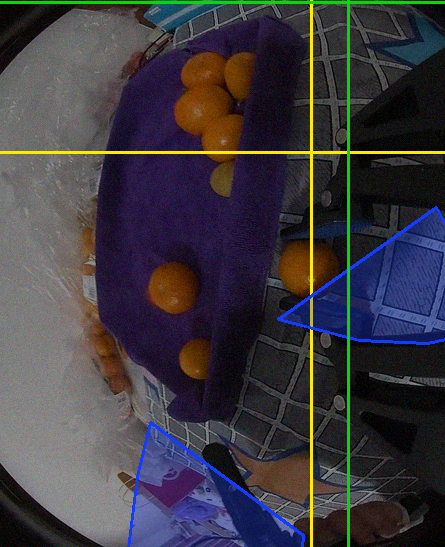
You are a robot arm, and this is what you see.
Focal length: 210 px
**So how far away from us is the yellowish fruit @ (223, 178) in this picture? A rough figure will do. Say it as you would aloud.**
One hundred twenty-four millimetres.

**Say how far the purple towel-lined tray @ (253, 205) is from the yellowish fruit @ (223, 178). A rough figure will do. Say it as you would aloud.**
Thirty-one millimetres.

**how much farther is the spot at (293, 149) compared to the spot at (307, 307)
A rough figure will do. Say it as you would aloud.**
Twenty-one millimetres.

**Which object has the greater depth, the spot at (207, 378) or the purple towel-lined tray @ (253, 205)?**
The spot at (207, 378).

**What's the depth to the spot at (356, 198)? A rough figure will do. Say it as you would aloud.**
Sixty-six millimetres.

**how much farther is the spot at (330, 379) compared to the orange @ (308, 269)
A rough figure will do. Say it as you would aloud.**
Twenty millimetres.

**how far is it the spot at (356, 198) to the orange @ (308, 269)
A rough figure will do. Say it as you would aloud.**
Forty-three millimetres.

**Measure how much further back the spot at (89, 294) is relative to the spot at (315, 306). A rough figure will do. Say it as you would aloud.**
One hundred ninety-four millimetres.

